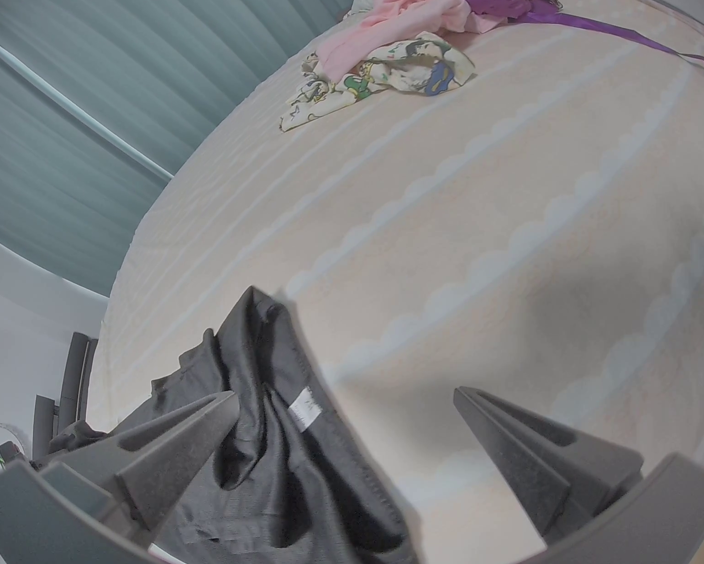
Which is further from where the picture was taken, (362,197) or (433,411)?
(362,197)

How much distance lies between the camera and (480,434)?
72 mm

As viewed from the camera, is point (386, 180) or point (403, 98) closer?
point (386, 180)

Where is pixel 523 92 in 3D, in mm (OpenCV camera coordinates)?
(151, -161, 142)

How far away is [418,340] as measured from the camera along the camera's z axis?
12.2 cm

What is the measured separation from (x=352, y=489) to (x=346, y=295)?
0.110 m

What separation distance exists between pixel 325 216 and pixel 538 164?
6.42 inches

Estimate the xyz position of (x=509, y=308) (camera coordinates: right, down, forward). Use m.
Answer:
(0.077, 0.013, 0.104)

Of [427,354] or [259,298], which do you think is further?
[259,298]

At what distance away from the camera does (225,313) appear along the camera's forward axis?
0.219m

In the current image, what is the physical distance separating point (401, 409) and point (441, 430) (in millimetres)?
22

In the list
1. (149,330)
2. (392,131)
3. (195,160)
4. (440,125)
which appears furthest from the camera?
(195,160)

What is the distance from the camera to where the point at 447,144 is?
0.162 m

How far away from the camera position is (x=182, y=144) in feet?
3.708

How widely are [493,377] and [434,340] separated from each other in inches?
1.34

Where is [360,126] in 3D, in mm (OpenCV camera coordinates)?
(11, -169, 230)

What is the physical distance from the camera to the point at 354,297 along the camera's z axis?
0.152 metres

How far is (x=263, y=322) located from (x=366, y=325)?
8.1cm

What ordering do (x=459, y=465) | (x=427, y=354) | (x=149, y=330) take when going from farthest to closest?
1. (x=149, y=330)
2. (x=427, y=354)
3. (x=459, y=465)

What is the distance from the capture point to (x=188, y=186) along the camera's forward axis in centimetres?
59.8

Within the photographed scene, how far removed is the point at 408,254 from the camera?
5.68 inches

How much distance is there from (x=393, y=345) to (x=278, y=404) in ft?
0.261

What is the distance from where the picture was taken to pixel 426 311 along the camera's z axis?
0.126m
